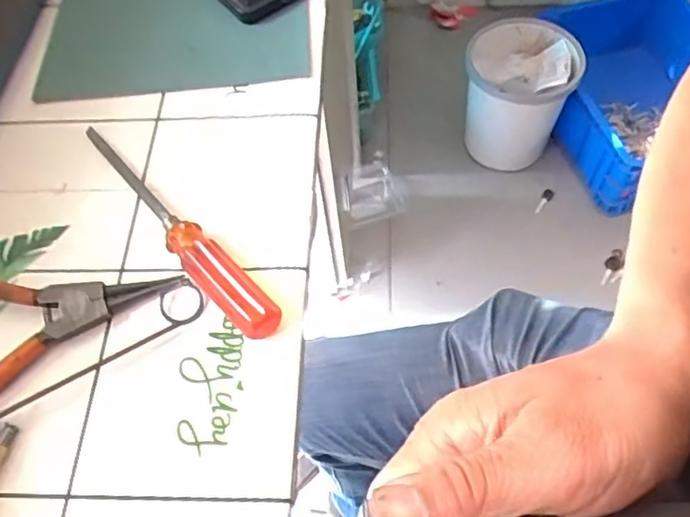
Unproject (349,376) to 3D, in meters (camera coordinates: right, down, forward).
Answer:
(0.004, 0.103, 0.530)

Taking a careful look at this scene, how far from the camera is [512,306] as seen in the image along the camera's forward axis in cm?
51.5

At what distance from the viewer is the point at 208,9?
1.503ft

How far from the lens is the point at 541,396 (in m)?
0.197

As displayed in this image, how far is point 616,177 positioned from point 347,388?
0.808 m

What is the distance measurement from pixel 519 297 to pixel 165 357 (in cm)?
32.0

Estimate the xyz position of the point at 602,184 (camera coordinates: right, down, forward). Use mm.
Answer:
(495, -142, 1173)

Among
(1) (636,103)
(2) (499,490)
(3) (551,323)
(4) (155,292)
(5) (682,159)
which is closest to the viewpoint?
(2) (499,490)

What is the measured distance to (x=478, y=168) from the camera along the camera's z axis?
1.273 metres

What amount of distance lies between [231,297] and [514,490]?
177 millimetres

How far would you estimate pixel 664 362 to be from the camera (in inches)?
8.09

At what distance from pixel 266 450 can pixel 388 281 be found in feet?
2.881

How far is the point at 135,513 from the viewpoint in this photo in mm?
277

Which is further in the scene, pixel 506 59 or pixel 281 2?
pixel 506 59

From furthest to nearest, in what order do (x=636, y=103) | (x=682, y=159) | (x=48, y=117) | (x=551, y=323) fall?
(x=636, y=103)
(x=551, y=323)
(x=48, y=117)
(x=682, y=159)

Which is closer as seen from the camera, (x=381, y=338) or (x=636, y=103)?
(x=381, y=338)

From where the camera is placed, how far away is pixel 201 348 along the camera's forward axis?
0.314 m

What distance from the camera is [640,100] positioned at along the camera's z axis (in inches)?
52.02

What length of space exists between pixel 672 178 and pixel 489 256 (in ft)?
3.062

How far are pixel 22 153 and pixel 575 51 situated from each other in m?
0.983

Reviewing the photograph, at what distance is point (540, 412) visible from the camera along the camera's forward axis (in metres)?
0.190

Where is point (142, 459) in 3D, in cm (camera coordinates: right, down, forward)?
(-9.5, 9.5, 28.8)

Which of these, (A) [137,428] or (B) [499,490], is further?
(A) [137,428]
